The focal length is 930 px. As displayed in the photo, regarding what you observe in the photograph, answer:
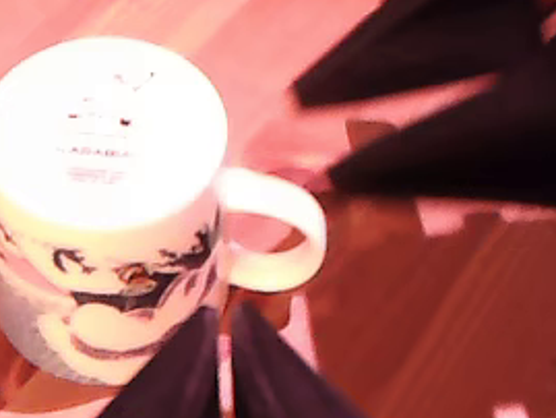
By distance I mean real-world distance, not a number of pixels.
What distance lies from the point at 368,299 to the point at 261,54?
0.400 feet

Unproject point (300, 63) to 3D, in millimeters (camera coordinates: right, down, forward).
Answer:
(10, -62, 395)

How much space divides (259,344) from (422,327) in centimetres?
21.8

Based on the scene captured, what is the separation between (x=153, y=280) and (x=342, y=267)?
0.094m

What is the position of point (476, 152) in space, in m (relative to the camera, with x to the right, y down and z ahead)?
(0.047, -0.014, 0.229)

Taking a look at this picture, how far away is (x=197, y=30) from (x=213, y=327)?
294 millimetres

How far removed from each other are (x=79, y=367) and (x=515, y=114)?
15.6 cm

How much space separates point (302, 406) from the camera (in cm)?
10.1

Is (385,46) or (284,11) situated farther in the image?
(284,11)

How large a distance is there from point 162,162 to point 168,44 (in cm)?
15.1

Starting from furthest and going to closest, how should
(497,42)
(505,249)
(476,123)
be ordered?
(505,249) → (497,42) → (476,123)

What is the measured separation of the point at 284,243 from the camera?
1.118 feet

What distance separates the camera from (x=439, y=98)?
0.383 metres

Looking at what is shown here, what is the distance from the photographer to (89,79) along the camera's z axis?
0.270 m

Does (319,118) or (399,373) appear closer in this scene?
(399,373)

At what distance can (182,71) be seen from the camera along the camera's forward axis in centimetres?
27.6

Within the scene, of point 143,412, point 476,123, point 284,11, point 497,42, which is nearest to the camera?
point 143,412

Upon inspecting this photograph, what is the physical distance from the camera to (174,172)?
0.834 feet

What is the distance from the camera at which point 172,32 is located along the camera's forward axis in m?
0.399

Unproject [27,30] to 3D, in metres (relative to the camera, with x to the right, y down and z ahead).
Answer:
(-0.108, -0.077, 0.392)

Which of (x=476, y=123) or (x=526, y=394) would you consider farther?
(x=526, y=394)

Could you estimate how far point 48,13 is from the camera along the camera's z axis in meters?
0.398

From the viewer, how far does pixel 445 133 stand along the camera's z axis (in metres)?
0.226
